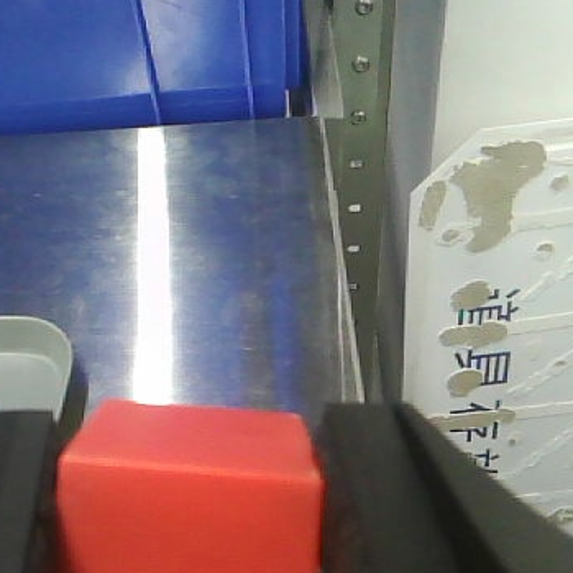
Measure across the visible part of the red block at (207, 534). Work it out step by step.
Physical size ≈ 3.2 cm
Edges: (60, 531), (318, 538)
Size in the image = √((318 - 60)² + (538 - 531)²) = 258 px
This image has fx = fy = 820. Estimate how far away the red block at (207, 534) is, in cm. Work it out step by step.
Distance from the camera = focal length · physical size / size in the image = 820 · 3.2 / 258 = 10.2 cm
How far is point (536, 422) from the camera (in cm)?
101.2
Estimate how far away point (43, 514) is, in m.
0.096
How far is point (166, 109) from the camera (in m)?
0.549
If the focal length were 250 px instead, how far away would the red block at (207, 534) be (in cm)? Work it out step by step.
Distance from the camera = focal length · physical size / size in the image = 250 · 3.2 / 258 = 3.1 cm
